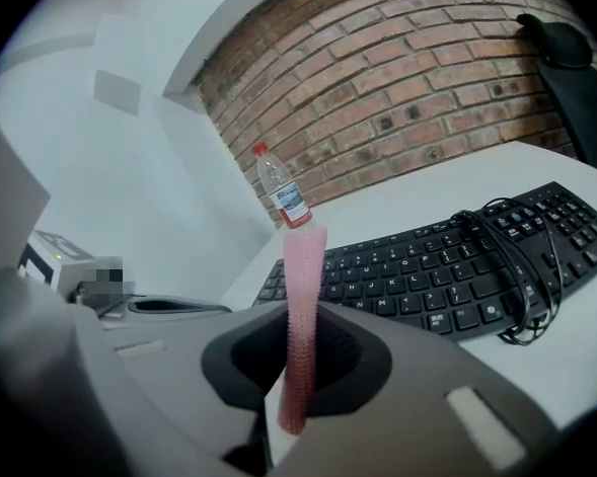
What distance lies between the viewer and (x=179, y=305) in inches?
4.85

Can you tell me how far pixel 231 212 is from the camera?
0.52 m

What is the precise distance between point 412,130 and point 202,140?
67.4 centimetres

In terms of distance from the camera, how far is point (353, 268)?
161mm

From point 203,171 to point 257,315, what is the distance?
0.55 meters

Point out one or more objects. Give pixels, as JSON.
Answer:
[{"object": "cable", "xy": [516, 266]}]

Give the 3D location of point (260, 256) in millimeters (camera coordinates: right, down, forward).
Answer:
(-100, 49, 405)

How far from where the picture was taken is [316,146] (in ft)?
1.33

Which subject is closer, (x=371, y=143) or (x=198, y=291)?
(x=371, y=143)

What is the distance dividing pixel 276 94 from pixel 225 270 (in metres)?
0.58

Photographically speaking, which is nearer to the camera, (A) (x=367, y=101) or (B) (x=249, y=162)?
(A) (x=367, y=101)

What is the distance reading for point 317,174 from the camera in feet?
1.50

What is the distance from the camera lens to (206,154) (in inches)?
18.11

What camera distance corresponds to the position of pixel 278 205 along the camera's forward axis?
316 millimetres

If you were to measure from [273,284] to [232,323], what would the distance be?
0.15 metres

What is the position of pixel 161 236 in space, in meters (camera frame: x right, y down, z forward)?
(-0.384, 0.000, 0.352)

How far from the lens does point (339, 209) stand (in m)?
0.40

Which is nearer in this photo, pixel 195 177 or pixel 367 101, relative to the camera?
pixel 367 101
